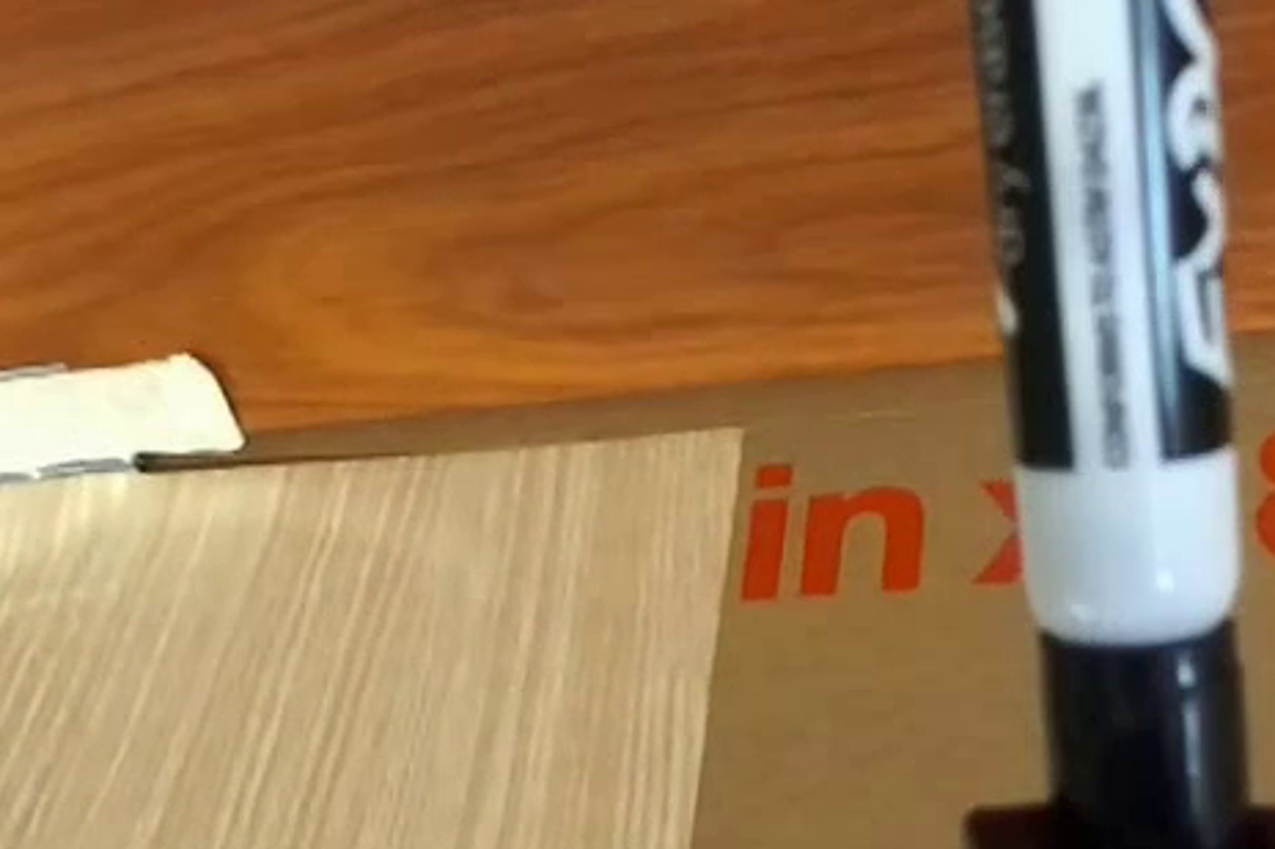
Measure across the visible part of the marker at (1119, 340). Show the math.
True size ≈ 1.6 cm
Edge pixels: (1008, 349), (1230, 332)
Apparent size = √((1230 − 1008)² + (349 − 332)²) = 223 px
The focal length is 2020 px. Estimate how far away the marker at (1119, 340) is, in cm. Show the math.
Depth = focal length × true size ÷ apparent size = 2020 × 1.6 ÷ 223 = 14.5 cm
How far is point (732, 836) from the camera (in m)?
0.33
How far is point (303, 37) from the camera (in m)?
0.32
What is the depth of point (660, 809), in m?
0.34
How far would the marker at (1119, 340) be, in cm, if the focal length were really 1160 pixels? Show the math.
Depth = focal length × true size ÷ apparent size = 1160 × 1.6 ÷ 223 = 8.3 cm
